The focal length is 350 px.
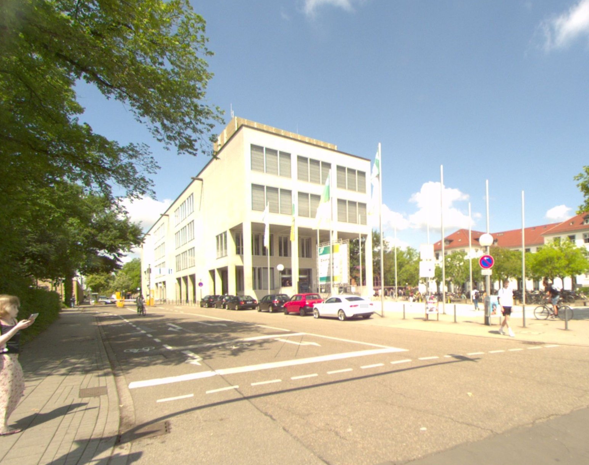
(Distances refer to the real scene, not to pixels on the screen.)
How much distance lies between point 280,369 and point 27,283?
12343 millimetres

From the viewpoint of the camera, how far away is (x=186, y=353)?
10715 mm

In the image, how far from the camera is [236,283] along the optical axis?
4296 centimetres

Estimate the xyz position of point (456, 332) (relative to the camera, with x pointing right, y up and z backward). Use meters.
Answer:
(5.89, -3.58, -11.41)

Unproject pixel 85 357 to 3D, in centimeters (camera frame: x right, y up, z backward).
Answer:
(-573, -362, -1094)

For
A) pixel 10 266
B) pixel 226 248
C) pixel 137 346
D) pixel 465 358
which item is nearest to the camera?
pixel 465 358

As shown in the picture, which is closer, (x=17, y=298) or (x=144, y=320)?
(x=17, y=298)

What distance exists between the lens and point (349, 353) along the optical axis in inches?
345

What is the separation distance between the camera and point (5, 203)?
11206mm

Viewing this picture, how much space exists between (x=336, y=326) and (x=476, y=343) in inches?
333

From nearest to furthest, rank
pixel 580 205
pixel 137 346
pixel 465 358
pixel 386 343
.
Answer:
pixel 465 358, pixel 386 343, pixel 137 346, pixel 580 205

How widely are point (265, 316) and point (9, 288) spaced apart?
14835 millimetres

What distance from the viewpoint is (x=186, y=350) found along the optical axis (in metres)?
11.2

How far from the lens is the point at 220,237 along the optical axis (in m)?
47.2

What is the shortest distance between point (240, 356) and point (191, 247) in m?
53.8

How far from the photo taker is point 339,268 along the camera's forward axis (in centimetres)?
2632

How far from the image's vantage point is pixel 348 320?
1860 cm

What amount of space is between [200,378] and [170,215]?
7421cm

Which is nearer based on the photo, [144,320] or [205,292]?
[144,320]

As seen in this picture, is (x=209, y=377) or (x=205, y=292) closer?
(x=209, y=377)

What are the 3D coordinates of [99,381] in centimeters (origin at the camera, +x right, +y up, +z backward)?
(-385, -308, -771)

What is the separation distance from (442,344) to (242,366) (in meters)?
5.47

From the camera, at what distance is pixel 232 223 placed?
43.0 meters
